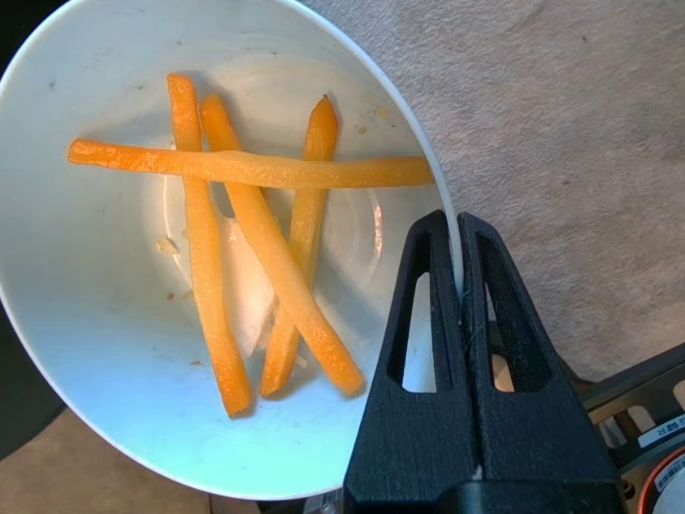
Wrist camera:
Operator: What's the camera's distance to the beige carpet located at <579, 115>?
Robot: about 26.4 inches
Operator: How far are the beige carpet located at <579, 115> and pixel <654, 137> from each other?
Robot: about 4.2 inches
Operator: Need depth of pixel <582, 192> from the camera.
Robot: about 27.6 inches
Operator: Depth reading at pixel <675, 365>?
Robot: about 10.0 inches
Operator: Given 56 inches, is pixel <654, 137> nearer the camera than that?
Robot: yep
